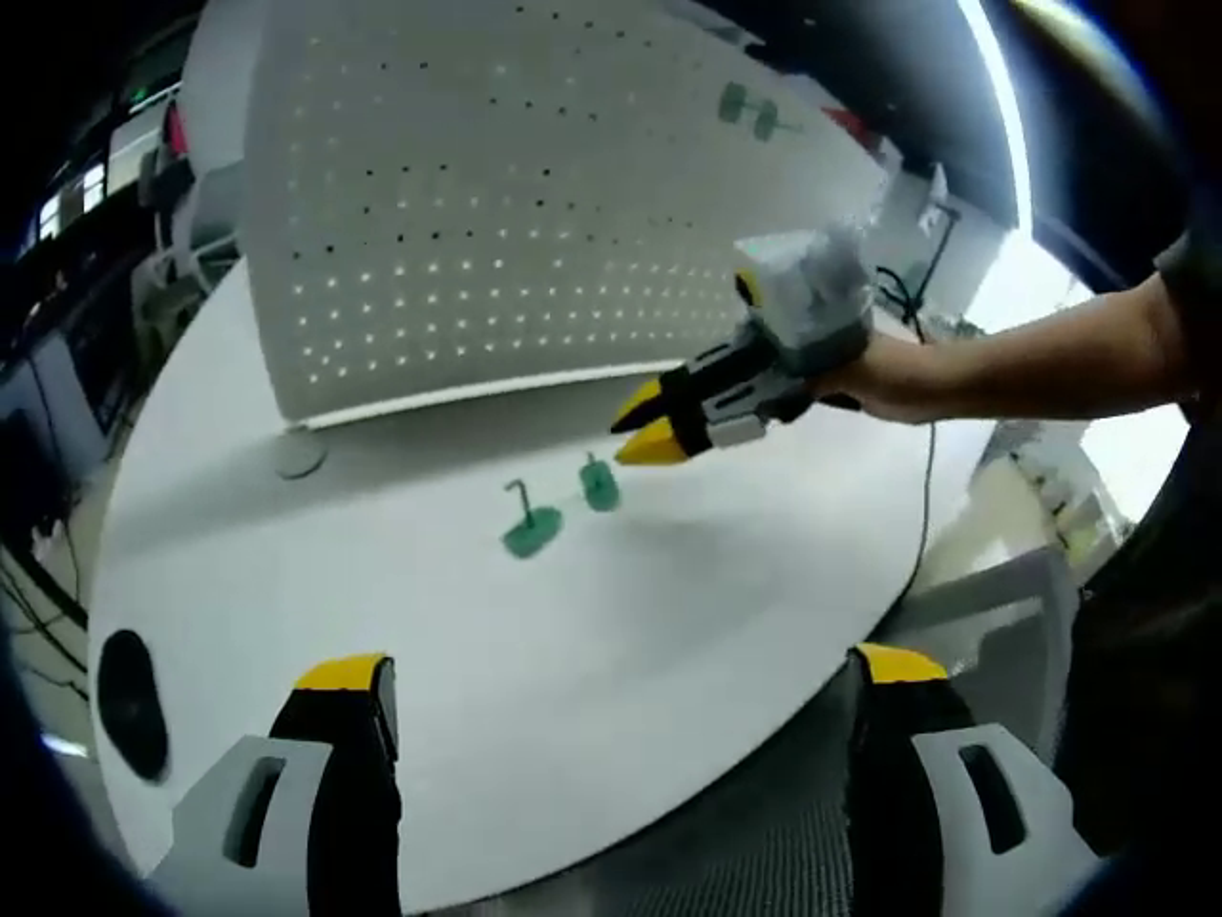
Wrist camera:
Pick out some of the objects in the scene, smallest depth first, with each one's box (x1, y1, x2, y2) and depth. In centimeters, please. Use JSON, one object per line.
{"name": "green pegboard hook", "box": [502, 480, 563, 560], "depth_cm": 27.2}
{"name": "green pegboard hook", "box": [579, 453, 621, 512], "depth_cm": 31.1}

